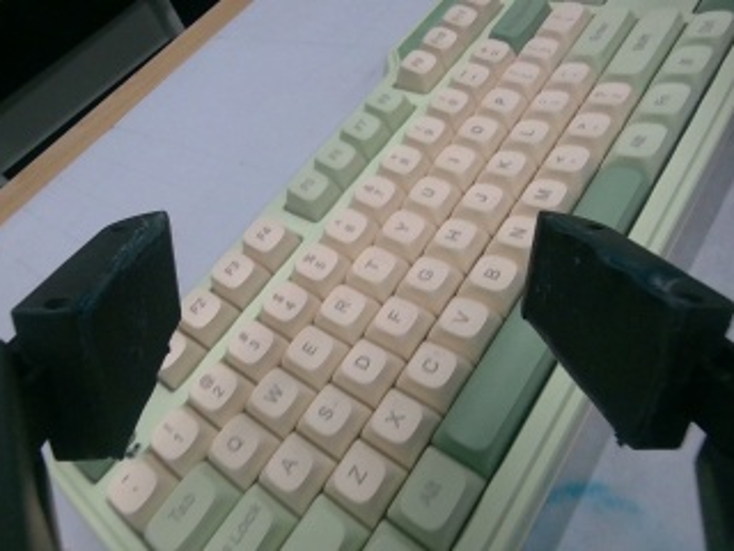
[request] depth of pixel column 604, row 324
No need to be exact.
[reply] Estimated at 9 centimetres.
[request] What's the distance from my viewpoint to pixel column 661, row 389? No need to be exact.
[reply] It's 8 centimetres away.
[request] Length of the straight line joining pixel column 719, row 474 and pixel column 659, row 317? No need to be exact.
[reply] ~2 centimetres
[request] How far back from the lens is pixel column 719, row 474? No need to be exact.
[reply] Somewhere near 8 centimetres.
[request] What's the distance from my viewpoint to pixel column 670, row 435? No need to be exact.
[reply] Close to 9 centimetres.
